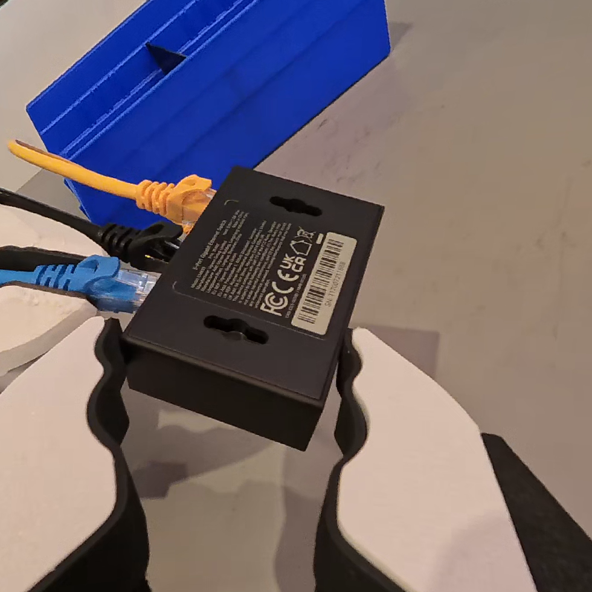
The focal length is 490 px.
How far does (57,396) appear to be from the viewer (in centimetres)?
8.9

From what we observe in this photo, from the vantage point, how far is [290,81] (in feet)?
1.348

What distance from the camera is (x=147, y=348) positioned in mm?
112

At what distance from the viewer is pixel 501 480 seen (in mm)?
81

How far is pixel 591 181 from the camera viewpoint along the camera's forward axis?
282 mm

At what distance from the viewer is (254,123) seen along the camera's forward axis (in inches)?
16.16

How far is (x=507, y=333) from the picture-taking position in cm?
24.1

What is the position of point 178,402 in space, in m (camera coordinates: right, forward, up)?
(-0.033, 0.125, -0.030)

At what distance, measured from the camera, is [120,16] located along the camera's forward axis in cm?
262.1

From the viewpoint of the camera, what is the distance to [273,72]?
0.397 meters
